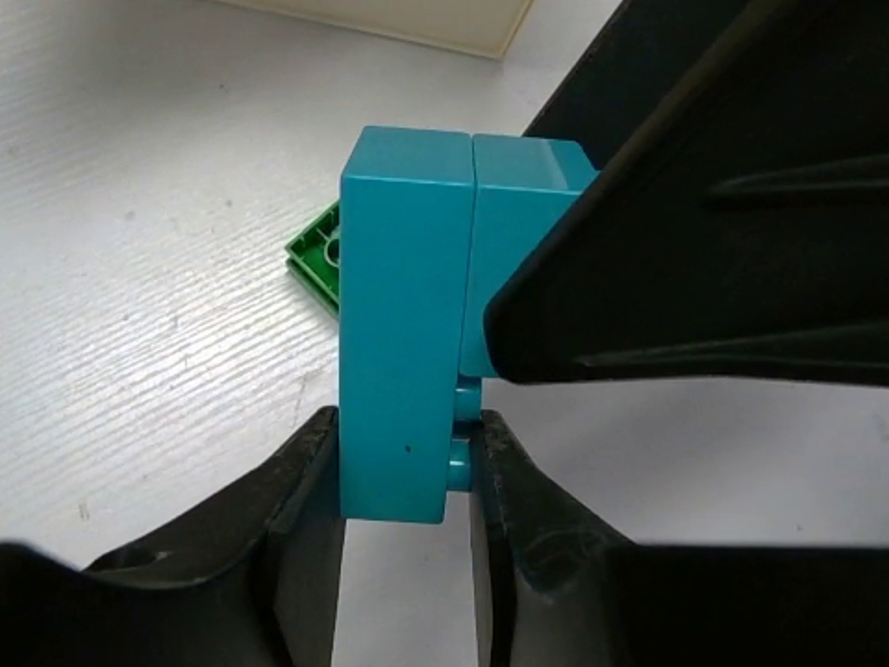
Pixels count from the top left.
real length of the cyan brick: 7 centimeters
the cyan brick width estimate: 2 centimeters
viewer distance to the cyan brick: 12 centimeters
